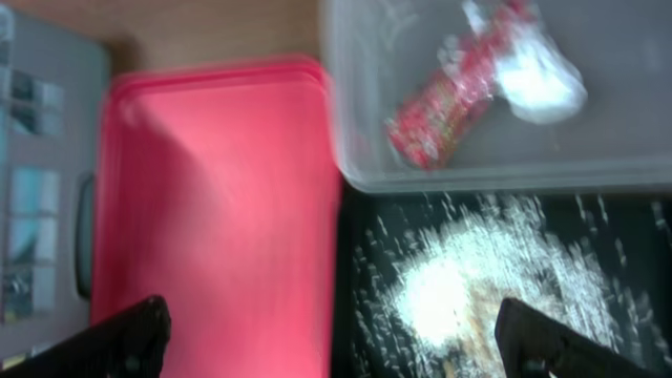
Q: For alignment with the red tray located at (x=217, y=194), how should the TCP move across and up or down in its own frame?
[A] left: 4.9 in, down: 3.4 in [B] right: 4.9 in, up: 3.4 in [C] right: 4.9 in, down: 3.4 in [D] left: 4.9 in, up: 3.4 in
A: [A] left: 4.9 in, down: 3.4 in
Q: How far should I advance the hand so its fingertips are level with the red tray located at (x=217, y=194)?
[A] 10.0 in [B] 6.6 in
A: [A] 10.0 in
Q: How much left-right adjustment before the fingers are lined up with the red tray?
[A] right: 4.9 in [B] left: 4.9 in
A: [B] left: 4.9 in
